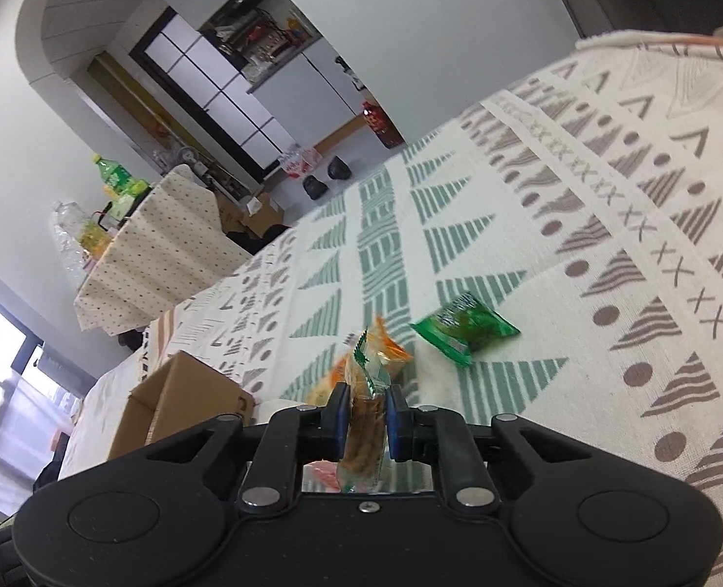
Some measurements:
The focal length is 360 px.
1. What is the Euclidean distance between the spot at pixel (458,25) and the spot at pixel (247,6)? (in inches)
77.9 inches
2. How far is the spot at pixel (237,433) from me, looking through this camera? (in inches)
3.3 inches
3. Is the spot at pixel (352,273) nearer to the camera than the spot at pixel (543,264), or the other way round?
The spot at pixel (543,264)
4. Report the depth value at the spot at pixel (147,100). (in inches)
101.6 inches
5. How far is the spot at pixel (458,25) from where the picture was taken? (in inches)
42.3 inches
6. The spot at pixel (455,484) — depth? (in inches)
2.3 inches
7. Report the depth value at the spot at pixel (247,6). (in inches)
80.7 inches
